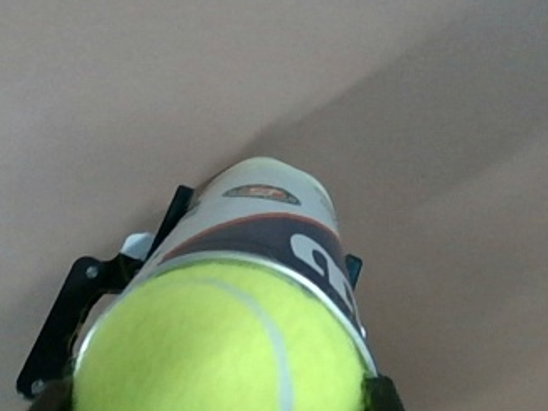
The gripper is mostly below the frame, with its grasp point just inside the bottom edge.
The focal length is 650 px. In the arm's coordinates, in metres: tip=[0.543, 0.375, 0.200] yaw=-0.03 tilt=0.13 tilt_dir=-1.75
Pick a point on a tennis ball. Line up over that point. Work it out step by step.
Tennis ball: at (221, 406)
Spot straight below the gripper: (220, 401)
Offset right in the picture ≈ 0.003 m
Offset up in the picture ≈ 0.019 m
Picture right, in the arm's axes = (cos(yaw), sin(yaw)) = (cos(-0.03), sin(-0.03)) = (1.000, -0.030)
Picture up, in the arm's axes = (-sin(yaw), cos(yaw)) = (0.030, 1.000)
Move = offset right * picture right + offset up * picture up = 0.003 * (1.000, -0.030) + 0.019 * (0.030, 1.000) = (0.004, 0.019) m
Target = tip + move = (0.543, 0.375) + (0.004, 0.019) = (0.547, 0.394) m
Length of the move = sqrt(0.004^2 + 0.019^2) = 0.019 m
Lined up before the move (within 0.02 m)? 0.019 < 0.02, so yes
